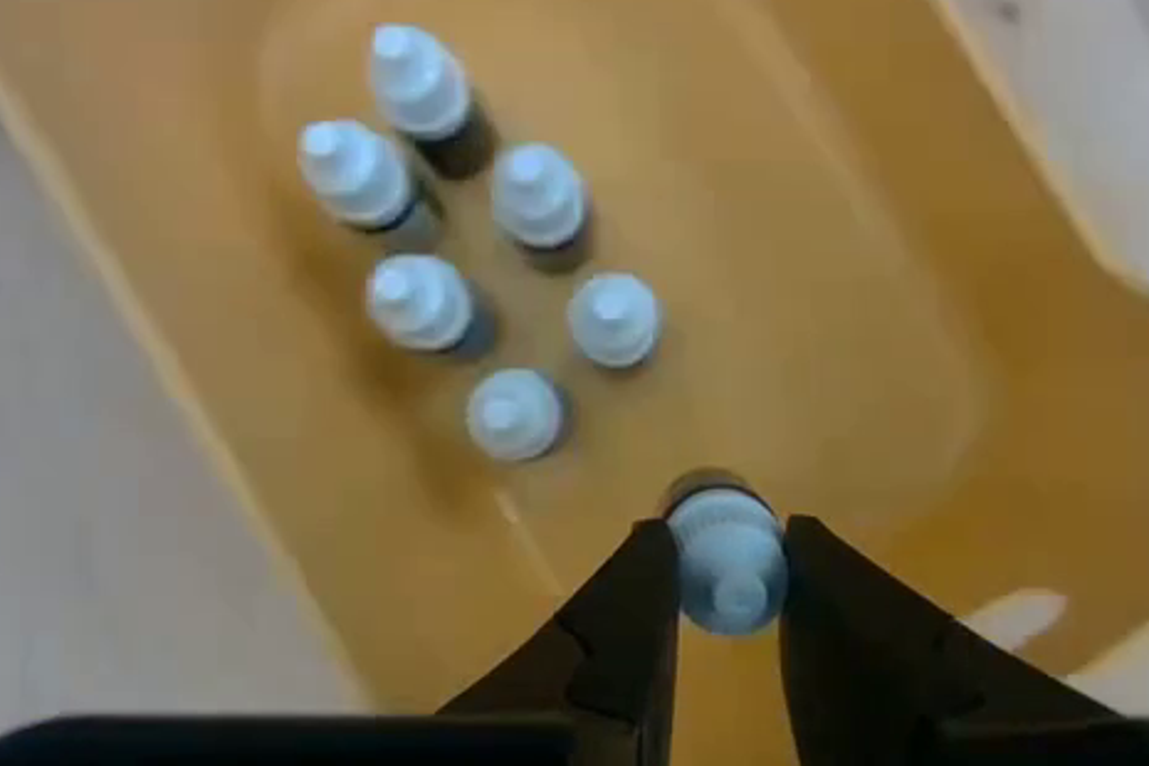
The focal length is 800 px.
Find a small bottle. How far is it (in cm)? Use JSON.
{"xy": [431, 107], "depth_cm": 17.2}
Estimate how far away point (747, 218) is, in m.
0.202
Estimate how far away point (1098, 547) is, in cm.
15.2
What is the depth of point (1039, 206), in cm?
16.1
